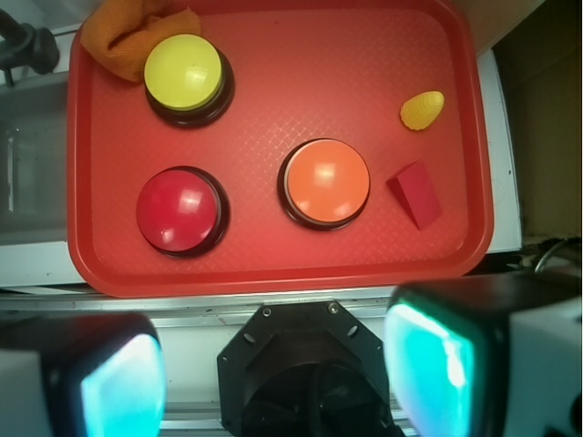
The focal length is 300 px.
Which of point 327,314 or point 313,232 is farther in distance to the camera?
point 313,232

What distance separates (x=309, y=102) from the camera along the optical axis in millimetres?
294

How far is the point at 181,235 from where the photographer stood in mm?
259

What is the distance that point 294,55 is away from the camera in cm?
29.6

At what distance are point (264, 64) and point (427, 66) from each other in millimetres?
167

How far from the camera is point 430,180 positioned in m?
0.28

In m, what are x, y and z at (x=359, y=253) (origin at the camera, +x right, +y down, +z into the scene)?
(0.080, 0.030, 0.290)

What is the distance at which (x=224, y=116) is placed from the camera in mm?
293

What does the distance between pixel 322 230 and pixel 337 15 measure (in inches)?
8.76

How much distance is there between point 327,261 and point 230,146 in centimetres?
14.6

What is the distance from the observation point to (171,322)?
0.28 metres

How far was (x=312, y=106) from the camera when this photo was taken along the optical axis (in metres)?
0.29

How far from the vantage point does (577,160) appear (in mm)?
240

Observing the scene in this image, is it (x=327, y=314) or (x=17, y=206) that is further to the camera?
(x=17, y=206)

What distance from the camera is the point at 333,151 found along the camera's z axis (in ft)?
0.86

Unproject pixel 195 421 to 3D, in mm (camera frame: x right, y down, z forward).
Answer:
(-78, 189, 276)

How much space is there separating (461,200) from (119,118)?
35.0 cm

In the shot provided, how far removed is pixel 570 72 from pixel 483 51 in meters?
0.09

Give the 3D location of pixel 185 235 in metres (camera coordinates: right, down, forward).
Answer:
(-0.079, 0.011, 0.259)

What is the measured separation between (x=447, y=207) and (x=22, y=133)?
1.454 ft
